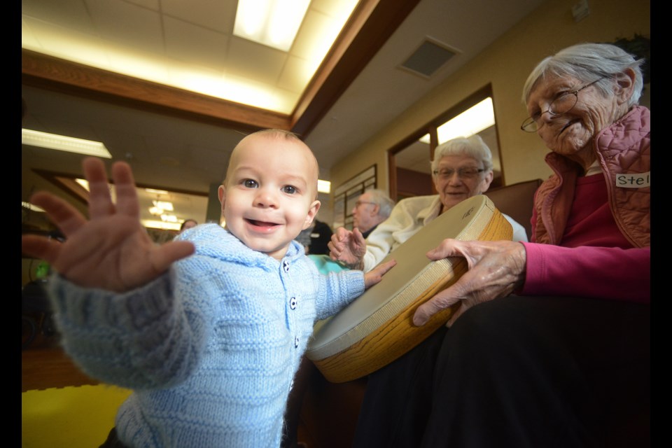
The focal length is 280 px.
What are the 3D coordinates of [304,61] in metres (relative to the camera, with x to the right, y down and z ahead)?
(-0.37, -1.90, 3.22)

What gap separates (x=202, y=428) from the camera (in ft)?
1.64

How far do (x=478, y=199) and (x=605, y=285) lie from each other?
15.0 inches

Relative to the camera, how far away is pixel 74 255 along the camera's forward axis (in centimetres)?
32

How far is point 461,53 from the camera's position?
2699 mm

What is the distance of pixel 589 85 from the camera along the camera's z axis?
37.1 inches

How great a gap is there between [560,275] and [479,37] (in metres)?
2.74

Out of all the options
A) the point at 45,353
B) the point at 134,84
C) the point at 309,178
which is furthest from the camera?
the point at 134,84

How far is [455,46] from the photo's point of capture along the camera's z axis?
2.63m

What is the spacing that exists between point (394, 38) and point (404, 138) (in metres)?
1.33

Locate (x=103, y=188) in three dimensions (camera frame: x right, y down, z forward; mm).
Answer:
(-279, -42, 330)

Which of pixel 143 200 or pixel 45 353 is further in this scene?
pixel 143 200

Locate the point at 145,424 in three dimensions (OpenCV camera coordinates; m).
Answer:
(-0.37, 0.39, 0.54)

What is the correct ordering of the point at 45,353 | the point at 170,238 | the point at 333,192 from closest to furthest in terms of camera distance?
the point at 45,353
the point at 170,238
the point at 333,192

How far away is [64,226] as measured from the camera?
32 centimetres

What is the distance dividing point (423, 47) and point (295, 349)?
2971mm

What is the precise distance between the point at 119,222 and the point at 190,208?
36.2 feet

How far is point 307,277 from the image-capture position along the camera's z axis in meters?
0.82

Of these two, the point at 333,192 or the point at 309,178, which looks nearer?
the point at 309,178

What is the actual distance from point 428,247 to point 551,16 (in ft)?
7.95

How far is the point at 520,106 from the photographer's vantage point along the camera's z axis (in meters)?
2.25

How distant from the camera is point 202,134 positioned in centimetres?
454

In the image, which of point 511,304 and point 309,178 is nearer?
point 511,304
